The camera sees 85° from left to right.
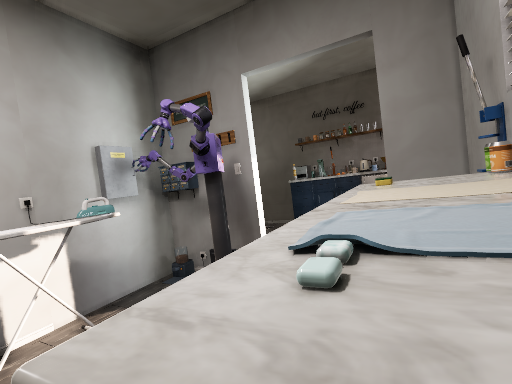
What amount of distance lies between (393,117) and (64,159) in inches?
111.10

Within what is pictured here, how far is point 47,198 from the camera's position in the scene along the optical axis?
2.31 meters

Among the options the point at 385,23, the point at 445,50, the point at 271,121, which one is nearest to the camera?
the point at 445,50

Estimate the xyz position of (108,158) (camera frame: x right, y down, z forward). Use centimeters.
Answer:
(-144.6, -32.8, 273.7)

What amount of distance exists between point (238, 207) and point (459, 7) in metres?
2.39

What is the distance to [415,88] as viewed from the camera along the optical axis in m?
2.17

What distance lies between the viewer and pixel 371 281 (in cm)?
22.0

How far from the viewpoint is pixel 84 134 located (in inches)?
103.68

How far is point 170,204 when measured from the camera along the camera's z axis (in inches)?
136.99

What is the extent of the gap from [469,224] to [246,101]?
9.090 feet

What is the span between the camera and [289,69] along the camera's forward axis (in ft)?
15.10

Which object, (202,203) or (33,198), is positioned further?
(202,203)

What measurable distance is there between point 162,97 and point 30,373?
359.3 cm

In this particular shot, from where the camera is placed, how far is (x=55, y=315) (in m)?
2.29

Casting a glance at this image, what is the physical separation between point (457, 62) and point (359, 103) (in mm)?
3278

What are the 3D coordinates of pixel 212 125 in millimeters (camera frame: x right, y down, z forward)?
(-479, -733, 3077)

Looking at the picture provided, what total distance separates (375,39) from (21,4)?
2894 millimetres

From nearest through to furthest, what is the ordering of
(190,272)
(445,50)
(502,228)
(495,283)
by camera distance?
1. (495,283)
2. (502,228)
3. (445,50)
4. (190,272)

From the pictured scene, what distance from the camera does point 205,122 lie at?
1737mm

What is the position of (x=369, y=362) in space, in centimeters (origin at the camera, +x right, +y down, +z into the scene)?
(5.3, 7.9, 12.9)

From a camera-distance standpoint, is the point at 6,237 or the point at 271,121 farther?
the point at 271,121

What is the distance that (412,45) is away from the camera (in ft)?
7.06

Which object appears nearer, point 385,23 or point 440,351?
point 440,351
